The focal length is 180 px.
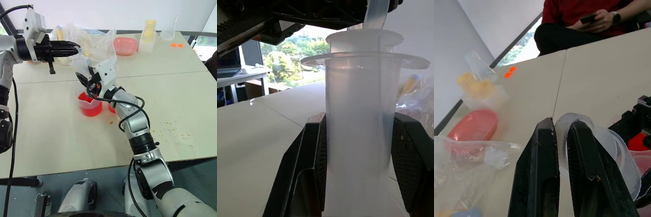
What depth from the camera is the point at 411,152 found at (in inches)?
2.52

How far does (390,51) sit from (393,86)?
16mm

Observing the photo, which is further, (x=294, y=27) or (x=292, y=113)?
(x=292, y=113)

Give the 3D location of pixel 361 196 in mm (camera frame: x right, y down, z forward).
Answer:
(18, 44, 88)

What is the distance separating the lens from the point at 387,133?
8.0cm

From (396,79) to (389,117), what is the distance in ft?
0.06

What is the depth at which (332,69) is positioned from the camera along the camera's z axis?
8.0 cm

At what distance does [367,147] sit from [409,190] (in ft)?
0.08

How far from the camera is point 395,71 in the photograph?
0.254 feet

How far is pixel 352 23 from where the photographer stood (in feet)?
0.29

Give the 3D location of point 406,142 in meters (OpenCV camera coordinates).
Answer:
(0.031, 0.013, 0.068)

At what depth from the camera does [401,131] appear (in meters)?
0.07

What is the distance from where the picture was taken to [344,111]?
0.08 meters

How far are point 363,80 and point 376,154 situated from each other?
34 mm

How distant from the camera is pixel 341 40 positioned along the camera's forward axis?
80 mm

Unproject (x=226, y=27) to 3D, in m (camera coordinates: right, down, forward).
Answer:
(-0.052, -0.043, 0.094)

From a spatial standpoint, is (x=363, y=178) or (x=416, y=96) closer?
(x=363, y=178)

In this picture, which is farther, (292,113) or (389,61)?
(292,113)

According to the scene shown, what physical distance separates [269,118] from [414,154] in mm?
458

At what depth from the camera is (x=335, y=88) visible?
0.08m

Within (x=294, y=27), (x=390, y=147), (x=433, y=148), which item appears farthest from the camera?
(x=294, y=27)

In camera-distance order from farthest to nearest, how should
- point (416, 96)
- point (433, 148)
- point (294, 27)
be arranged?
1. point (416, 96)
2. point (294, 27)
3. point (433, 148)
